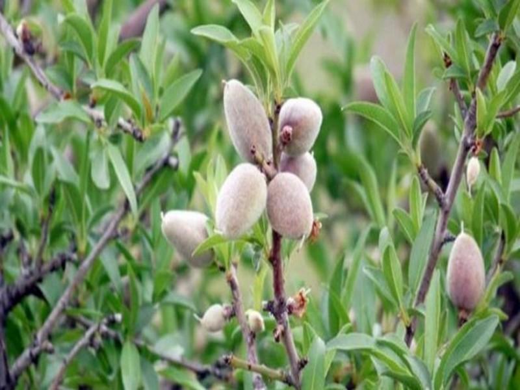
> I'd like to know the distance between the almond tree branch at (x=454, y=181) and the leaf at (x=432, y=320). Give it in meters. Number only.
0.059
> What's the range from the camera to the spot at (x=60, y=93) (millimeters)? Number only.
916
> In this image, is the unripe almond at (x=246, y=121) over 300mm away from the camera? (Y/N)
Y
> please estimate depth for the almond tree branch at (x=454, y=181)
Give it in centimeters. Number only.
77.3
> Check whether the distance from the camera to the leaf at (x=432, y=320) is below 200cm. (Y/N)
Y
